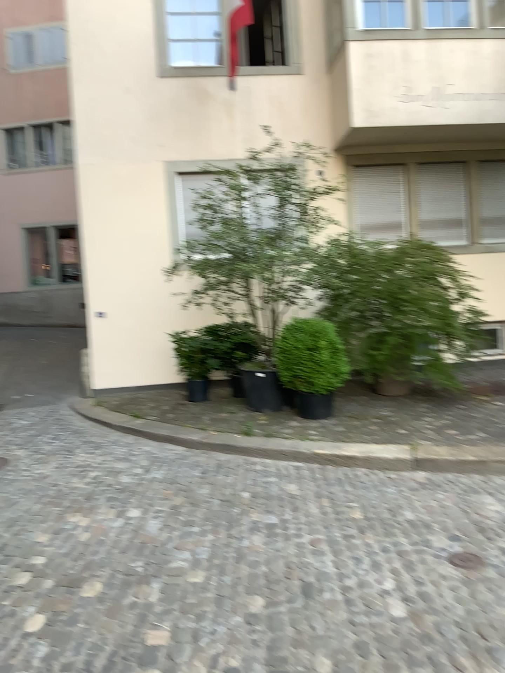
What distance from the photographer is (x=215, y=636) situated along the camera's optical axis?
2412 mm

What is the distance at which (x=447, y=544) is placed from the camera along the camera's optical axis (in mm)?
3145

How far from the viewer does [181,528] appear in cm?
352

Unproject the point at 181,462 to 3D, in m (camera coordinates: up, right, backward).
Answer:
(-1.12, -0.63, -4.89)

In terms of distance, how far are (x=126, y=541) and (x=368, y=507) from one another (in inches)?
61.7

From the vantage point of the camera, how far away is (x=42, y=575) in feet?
9.88

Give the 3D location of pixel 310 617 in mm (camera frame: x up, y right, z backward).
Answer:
(-1260, 253, -2500)

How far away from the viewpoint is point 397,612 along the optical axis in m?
2.50

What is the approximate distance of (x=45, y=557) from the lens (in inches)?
127

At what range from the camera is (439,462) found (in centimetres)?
459

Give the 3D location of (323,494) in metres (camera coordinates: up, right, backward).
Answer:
(-1.14, 0.50, -4.01)

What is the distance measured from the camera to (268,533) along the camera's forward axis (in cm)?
338

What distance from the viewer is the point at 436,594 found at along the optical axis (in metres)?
2.63

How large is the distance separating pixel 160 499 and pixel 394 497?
1652 mm
